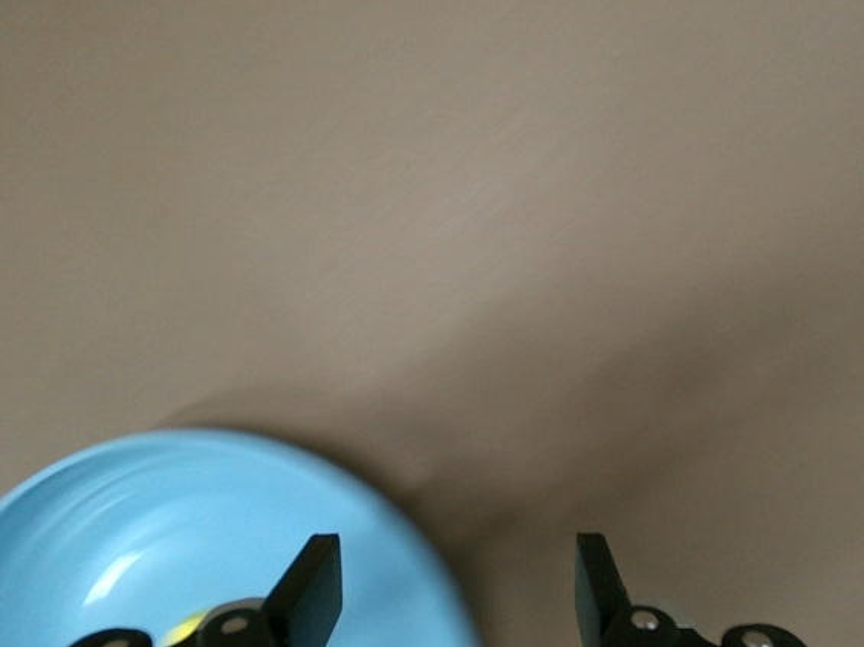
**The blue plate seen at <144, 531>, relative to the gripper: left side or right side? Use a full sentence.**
With the gripper as reference, the blue plate seen at <144, 531> sits to the left.

